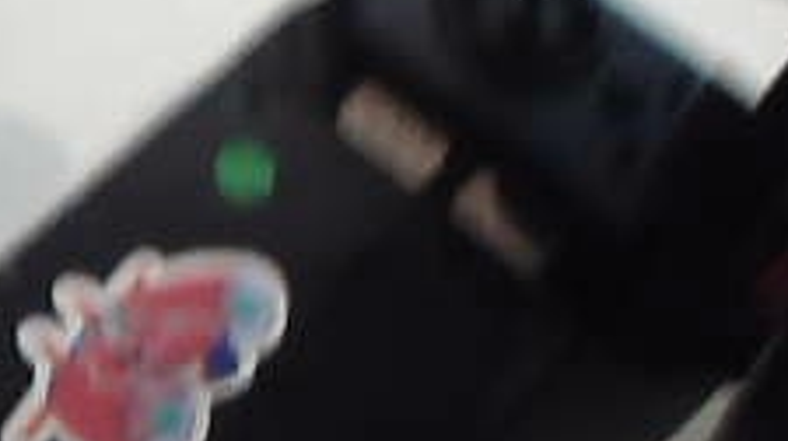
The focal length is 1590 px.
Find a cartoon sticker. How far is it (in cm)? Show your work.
Position in the image: (148, 344)
Edges: (17, 343), (250, 376)
Span in pixels = sqrt((250 - 17)^2 + (376 - 343)^2) = 235 px
Actual span: about 3.6 cm
Depth = focal length * actual span / span in pixels = 1590 * 3.6 / 235 = 24.4 cm
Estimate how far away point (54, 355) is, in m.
0.243
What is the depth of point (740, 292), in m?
0.261
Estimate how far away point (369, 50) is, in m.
0.275
